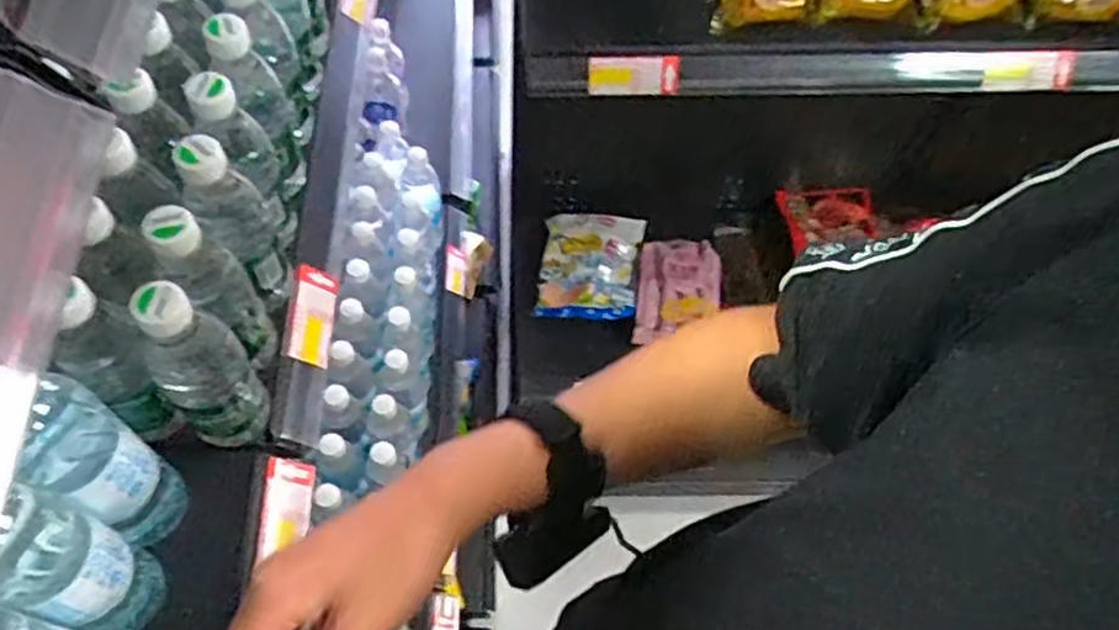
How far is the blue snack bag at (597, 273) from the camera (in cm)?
137.6
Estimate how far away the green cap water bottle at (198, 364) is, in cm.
55.7
